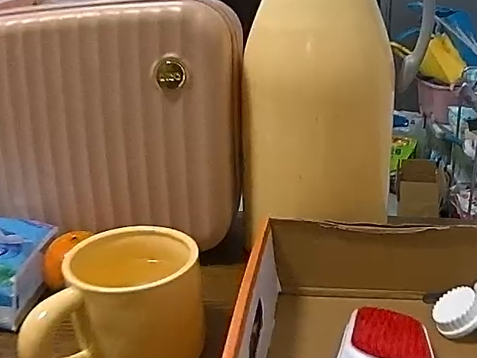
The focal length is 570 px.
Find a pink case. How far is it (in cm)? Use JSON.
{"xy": [85, 115], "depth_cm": 46.3}
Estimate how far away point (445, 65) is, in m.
2.508
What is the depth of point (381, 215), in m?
0.544
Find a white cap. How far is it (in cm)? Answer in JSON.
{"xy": [459, 311], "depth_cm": 41.4}
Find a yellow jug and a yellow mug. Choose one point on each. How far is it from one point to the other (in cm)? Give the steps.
Yellow jug: pixel (318, 84), depth ≈ 45.9 cm
Yellow mug: pixel (131, 306), depth ≈ 34.5 cm
Offset in the image plane ≈ 20.6 cm
Depth offset = 45.9 - 34.5 = 11.4 cm
Straight-line distance = √(offset in the image plane² + depth offset²) = √(20.6² + 11.4²) = 23.5 cm
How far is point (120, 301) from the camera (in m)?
0.342
